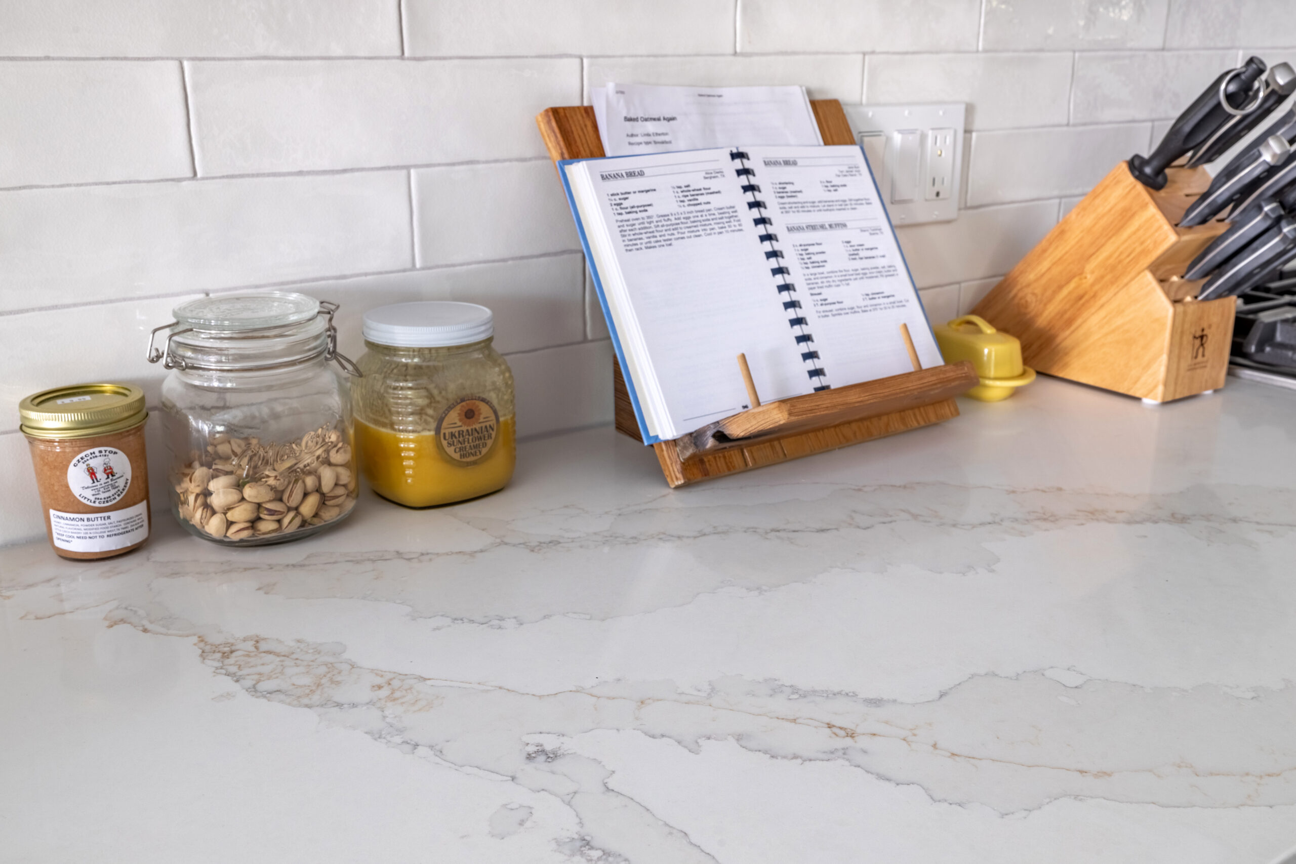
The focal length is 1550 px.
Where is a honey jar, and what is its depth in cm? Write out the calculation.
Position in the image: (434, 403)
Opposite edges: (421, 302), (442, 501)
Apparent span = sqrt((442 - 421)^2 + (501 - 302)^2) = 200 px
True span: about 13.1 cm
Depth = focal length * true span / apparent span = 1550 * 13.1 / 200 = 101.5 cm
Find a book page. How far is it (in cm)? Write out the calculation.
Position in the image: (687, 284)
Opposite edges: (635, 157), (736, 411)
Apparent span = sqrt((736 - 635)^2 + (411 - 157)^2) = 273 px
True span: about 19.0 cm
Depth = focal length * true span / apparent span = 1550 * 19.0 / 273 = 107.9 cm
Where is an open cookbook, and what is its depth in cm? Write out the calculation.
Position in the image: (743, 276)
Opposite edges: (584, 248), (922, 307)
Apparent span = sqrt((922 - 584)^2 + (307 - 248)^2) = 343 px
True span: about 24.4 cm
Depth = focal length * true span / apparent span = 1550 * 24.4 / 343 = 110.3 cm
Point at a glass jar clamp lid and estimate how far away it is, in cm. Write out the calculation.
Position in the image: (249, 333)
Opposite edges: (151, 338), (334, 328)
Apparent span = sqrt((334 - 151)^2 + (338 - 328)^2) = 183 px
True span: about 11.4 cm
Depth = focal length * true span / apparent span = 1550 * 11.4 / 183 = 96.6 cm
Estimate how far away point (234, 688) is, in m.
0.83
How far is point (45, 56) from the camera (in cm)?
92.4
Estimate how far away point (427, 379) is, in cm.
99.8
